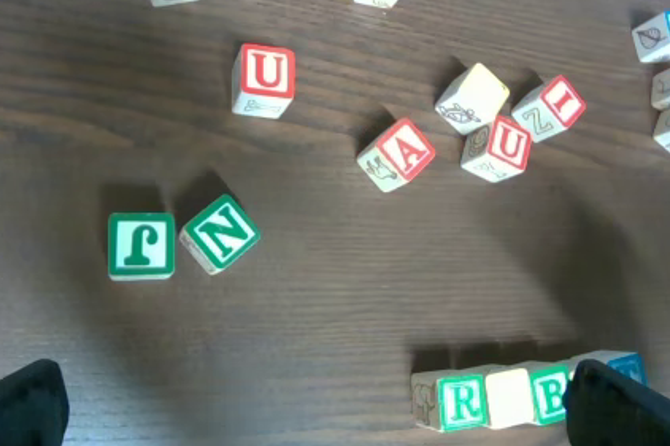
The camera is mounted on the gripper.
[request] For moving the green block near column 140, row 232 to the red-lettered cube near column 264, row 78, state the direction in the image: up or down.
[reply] Up
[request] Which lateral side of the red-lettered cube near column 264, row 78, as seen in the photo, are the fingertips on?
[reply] Right
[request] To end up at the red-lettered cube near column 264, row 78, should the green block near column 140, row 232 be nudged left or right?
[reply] Right
